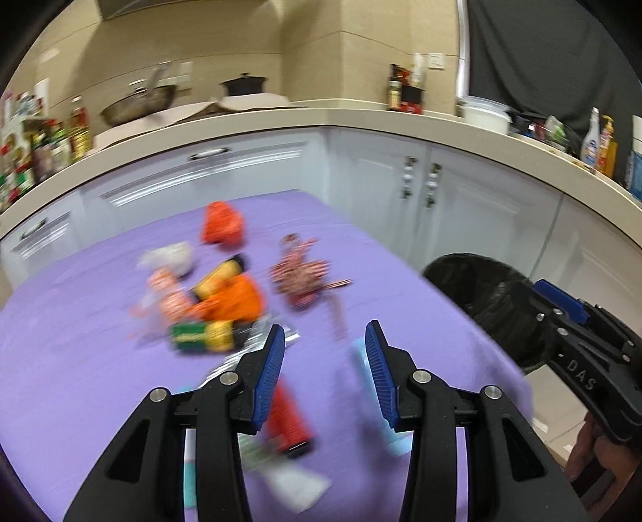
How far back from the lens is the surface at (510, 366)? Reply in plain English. Measured from the camera, the surface at (510, 366) is 159 mm away.
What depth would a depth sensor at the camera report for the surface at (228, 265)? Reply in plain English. The distance between the lens and the surface at (228, 265) is 236 mm.
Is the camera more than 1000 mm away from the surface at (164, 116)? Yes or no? No.
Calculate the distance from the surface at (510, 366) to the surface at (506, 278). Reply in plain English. distance from the surface at (510, 366) to the surface at (506, 278) is roughly 320 mm
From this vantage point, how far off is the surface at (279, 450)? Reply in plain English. The range from the camera to the surface at (279, 450) is 108 mm.
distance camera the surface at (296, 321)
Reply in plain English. The distance from the camera to the surface at (296, 321) is 206 mm.
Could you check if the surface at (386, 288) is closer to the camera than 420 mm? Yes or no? Yes.
